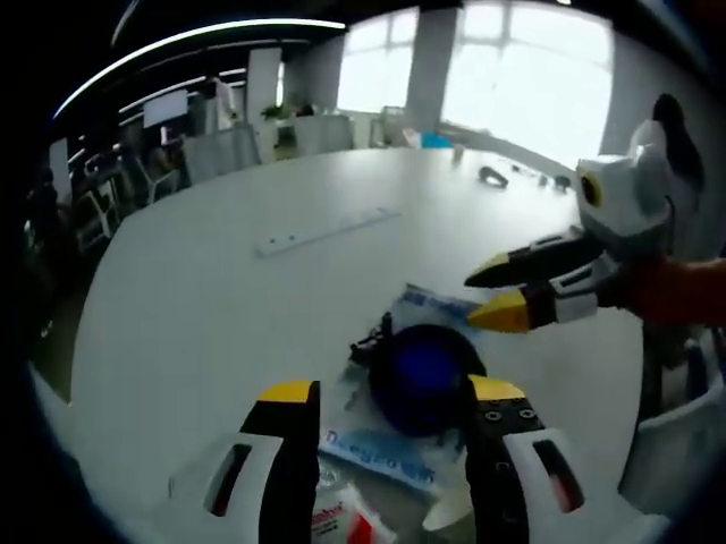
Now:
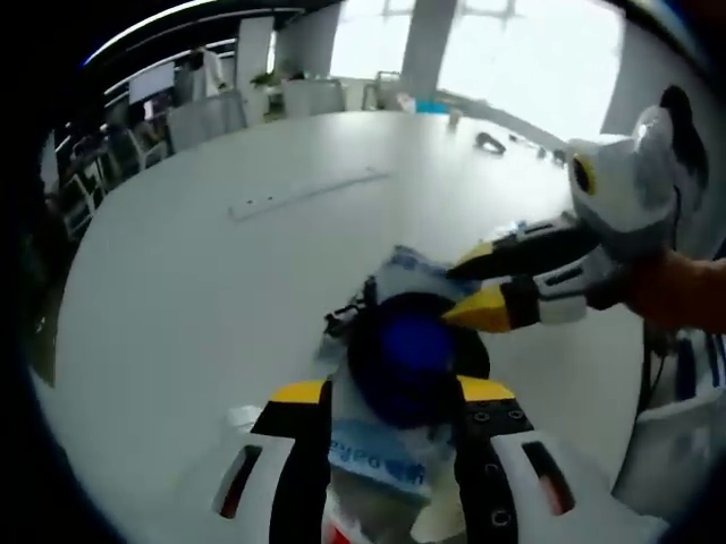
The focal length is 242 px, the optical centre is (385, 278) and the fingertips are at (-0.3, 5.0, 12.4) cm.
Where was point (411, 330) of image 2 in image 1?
[421, 356]
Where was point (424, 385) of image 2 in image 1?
[433, 401]
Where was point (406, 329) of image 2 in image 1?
[418, 355]
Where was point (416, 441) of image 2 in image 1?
[427, 447]
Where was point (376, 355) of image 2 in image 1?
[392, 376]
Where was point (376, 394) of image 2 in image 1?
[392, 409]
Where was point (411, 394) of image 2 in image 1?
[422, 408]
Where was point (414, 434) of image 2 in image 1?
[425, 442]
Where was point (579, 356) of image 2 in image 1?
[583, 366]
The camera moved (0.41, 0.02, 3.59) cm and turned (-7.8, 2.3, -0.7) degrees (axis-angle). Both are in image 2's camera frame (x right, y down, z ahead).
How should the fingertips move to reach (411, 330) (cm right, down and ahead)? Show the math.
Match in image 1: (421, 356)
Lens distortion: too large to triangulate
Depth by eye ≈ 19.0 cm
Right of the camera = (x - centre x) * depth / focal length = (411 - 385) * 19.0 / 242 = 2.0 cm
Down from the camera = (y - centre y) * depth / focal length = (330 - 278) * 19.0 / 242 = 4.1 cm
Offset = (right, down, depth) - fingertips = (2.0, 4.1, 19.0) - (-0.3, 5.0, 12.4) = (2.3, -0.9, 6.6) cm
Between the fingers? no
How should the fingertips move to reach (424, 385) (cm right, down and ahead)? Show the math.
Match in image 1: (433, 401)
Lens distortion: too large to triangulate
Depth by eye ≈ 16.0 cm
Right of the camera ≈ 2.9 cm
Down from the camera ≈ 7.7 cm
Offset = (right, down, depth) - fingertips = (2.9, 7.7, 16.0) - (-0.3, 5.0, 12.4) = (3.2, 2.7, 3.6) cm
Between the fingers? no
